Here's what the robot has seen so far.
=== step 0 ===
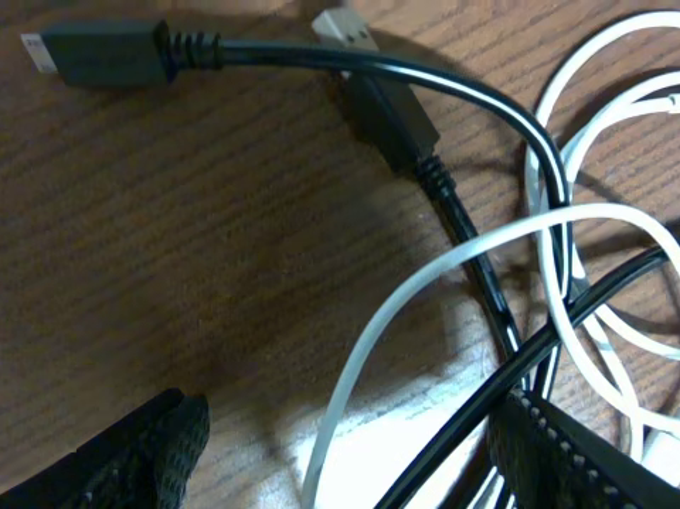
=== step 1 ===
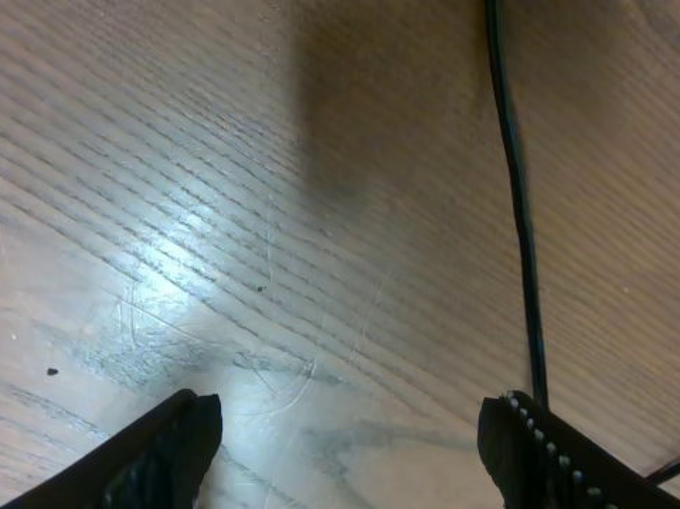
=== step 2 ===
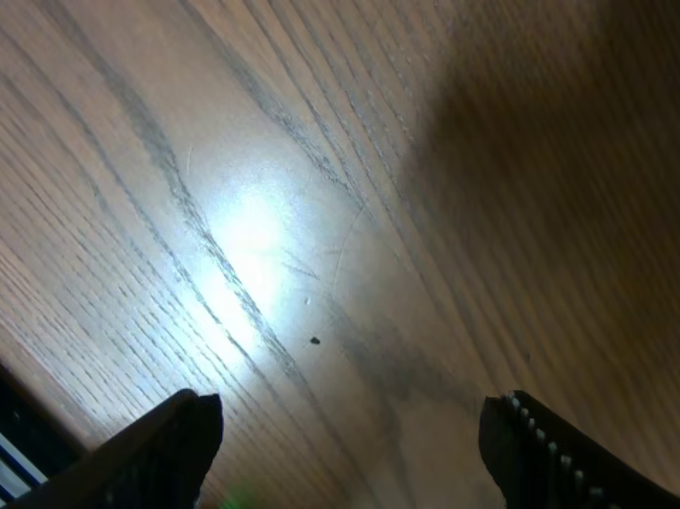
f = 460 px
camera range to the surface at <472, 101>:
6.6 inches
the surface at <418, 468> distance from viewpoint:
8.8 inches
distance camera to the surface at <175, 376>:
8.9 inches
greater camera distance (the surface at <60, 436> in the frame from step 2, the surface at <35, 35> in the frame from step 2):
the surface at <60, 436> in the frame from step 2
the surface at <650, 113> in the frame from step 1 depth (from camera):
6.7 inches
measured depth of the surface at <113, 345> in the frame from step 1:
7.4 inches
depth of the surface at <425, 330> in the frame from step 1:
7.7 inches
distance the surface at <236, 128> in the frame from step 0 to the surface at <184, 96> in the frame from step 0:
0.5 inches
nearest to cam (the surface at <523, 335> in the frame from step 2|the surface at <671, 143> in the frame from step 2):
the surface at <671, 143> in the frame from step 2
